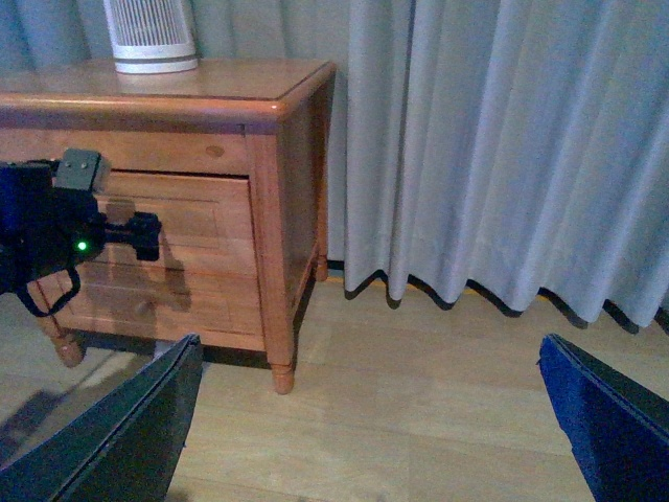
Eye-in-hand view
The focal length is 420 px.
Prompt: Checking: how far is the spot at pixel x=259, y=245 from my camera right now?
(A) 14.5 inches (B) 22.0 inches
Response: (B)

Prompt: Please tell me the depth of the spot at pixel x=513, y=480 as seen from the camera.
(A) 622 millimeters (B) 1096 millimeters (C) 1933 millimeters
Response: (A)

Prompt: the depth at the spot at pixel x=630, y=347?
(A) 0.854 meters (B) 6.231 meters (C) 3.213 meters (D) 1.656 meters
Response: (A)

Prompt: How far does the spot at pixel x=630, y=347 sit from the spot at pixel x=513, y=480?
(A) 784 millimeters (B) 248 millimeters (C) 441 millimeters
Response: (C)

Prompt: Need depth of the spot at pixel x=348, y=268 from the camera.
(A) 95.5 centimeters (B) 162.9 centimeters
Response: (A)

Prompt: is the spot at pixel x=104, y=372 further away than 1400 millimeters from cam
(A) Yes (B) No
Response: (B)

